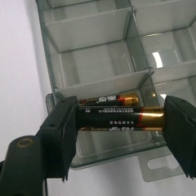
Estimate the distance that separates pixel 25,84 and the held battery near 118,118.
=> 11.0 cm
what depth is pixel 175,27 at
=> 16.1 cm
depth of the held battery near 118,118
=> 8.4 cm
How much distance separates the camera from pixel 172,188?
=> 13.9 cm
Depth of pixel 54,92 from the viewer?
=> 11.2 cm
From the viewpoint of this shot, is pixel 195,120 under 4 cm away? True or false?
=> false
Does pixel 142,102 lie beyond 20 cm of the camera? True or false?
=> false
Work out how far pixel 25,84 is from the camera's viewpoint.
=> 16.1 cm
